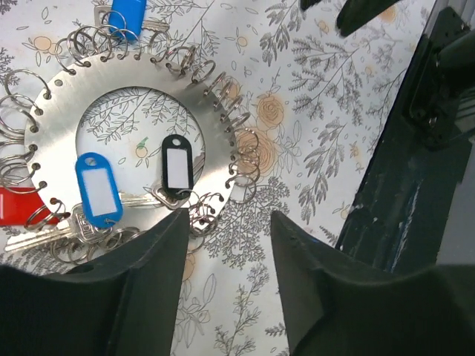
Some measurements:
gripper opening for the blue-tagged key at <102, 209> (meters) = 0.021
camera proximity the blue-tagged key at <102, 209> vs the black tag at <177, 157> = blue-tagged key
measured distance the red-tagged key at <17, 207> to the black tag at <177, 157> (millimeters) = 100
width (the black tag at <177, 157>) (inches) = 0.8
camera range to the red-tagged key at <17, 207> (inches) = 6.6
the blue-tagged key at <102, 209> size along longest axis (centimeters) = 5.0
